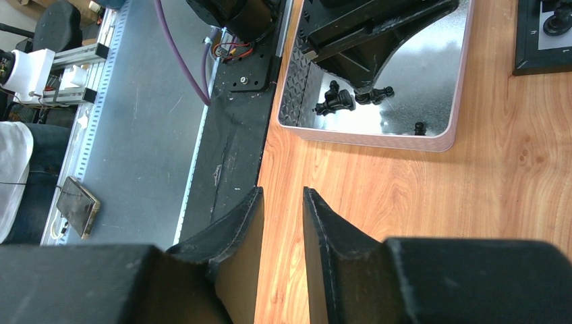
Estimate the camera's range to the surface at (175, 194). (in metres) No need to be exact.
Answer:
Approx. 0.46 m
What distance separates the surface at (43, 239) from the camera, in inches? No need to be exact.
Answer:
Approx. 26 in
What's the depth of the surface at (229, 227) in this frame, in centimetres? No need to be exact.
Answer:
Approx. 9 cm
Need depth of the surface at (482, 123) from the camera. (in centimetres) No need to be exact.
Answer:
Approx. 26 cm
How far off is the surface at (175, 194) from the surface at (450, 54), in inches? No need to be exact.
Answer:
Approx. 16 in
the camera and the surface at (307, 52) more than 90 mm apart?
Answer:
Yes
